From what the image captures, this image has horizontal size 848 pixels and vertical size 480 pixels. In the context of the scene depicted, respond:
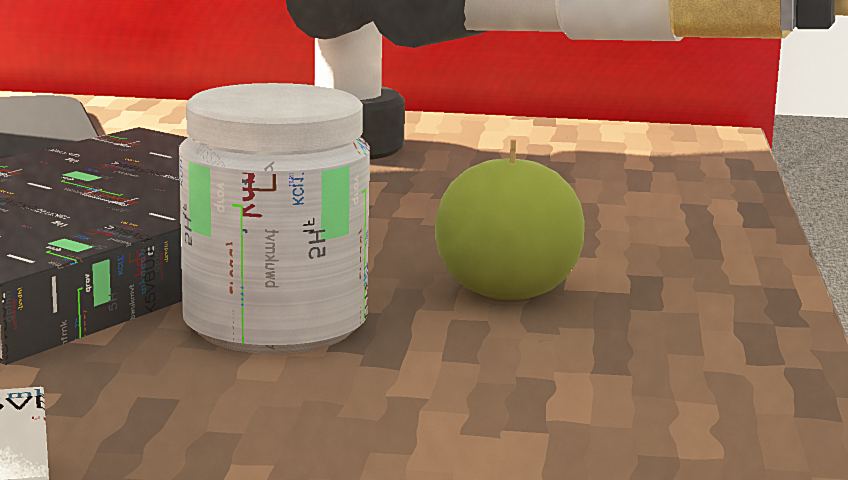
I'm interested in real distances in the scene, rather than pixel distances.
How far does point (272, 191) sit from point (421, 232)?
0.670ft

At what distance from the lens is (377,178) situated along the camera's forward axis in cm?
90.9

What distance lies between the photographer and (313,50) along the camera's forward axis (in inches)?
43.83

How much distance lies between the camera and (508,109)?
110.9 cm

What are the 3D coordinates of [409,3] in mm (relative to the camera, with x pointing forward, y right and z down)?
(801, -7, -121)

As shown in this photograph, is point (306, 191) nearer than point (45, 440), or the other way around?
point (45, 440)

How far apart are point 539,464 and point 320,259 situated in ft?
0.445

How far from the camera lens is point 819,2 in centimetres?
71.3

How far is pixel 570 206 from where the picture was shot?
68.8 cm

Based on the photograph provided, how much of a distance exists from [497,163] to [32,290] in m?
0.209

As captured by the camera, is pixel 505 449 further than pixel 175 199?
No

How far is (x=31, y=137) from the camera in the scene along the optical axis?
3.091 ft

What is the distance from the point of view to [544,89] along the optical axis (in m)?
1.102

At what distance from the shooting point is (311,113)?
617 millimetres

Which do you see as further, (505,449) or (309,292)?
(309,292)

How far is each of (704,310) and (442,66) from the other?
447 millimetres

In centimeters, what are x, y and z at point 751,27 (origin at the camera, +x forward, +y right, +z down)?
(73.5, 15.3, -10.0)

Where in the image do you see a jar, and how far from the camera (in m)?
[274, 217], 0.614 m
